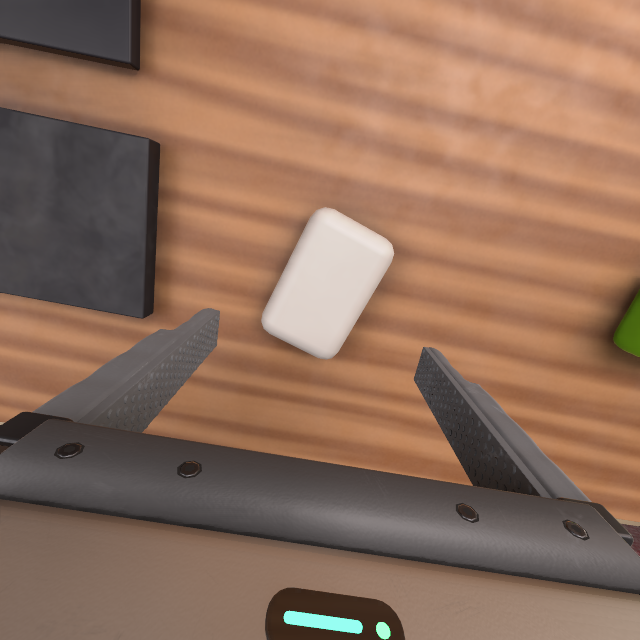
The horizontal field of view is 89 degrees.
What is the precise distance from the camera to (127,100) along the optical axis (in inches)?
11.67

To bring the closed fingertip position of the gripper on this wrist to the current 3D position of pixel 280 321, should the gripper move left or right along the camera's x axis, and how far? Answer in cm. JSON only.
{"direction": "left", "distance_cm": 3.9}

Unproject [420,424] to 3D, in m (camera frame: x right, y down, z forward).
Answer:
(0.122, 0.126, 0.394)

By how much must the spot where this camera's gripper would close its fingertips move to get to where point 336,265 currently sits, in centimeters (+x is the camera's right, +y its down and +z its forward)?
(1.6, -6.7, 9.7)

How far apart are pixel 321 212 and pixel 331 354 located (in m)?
0.14

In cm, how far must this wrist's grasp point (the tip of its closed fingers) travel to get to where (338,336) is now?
12.1

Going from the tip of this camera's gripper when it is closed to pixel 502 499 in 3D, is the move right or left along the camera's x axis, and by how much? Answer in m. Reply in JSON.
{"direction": "right", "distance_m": 0.042}

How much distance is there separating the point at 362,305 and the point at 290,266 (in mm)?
80

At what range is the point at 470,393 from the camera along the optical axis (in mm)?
150

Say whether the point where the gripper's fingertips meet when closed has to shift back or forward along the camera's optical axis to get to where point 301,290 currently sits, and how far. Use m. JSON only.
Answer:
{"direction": "forward", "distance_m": 0.105}

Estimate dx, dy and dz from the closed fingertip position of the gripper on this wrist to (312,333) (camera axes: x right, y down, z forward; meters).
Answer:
(-0.007, -0.003, 0.117)

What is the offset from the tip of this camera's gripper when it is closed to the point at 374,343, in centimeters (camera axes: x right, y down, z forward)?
(6.1, 1.0, 15.6)

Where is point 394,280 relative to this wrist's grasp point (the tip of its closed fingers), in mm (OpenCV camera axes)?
(78, -58, 135)

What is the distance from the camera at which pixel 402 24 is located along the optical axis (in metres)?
0.28

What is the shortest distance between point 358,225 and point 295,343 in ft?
0.43

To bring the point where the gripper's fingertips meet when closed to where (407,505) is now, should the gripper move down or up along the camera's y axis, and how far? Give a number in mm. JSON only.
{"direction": "down", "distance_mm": 22}

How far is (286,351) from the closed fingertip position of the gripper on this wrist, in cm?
16.6

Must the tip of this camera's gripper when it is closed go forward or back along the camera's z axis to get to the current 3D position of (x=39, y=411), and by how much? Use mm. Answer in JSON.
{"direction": "back", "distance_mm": 118}

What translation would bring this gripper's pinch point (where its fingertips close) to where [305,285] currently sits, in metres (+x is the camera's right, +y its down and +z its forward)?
(-0.014, -0.049, 0.103)

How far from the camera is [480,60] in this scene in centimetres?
28.4
